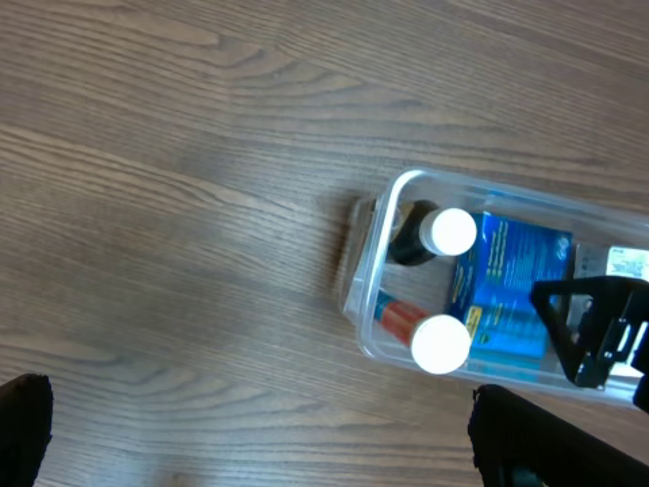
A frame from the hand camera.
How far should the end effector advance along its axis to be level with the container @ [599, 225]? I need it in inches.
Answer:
9.3 in
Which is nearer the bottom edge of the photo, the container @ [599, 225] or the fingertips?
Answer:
the fingertips
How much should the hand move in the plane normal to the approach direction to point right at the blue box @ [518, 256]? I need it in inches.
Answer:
8.4 in to the right and 3.7 in down
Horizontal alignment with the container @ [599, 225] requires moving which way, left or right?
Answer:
right
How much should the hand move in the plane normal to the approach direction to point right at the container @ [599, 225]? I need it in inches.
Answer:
10.3 in to the right and 2.4 in down
